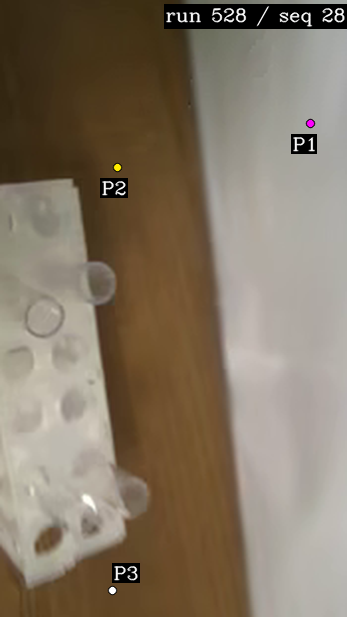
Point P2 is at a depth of 0.40 m.
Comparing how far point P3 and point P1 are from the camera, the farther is point P3.
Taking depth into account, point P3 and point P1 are 0.32 m apart.
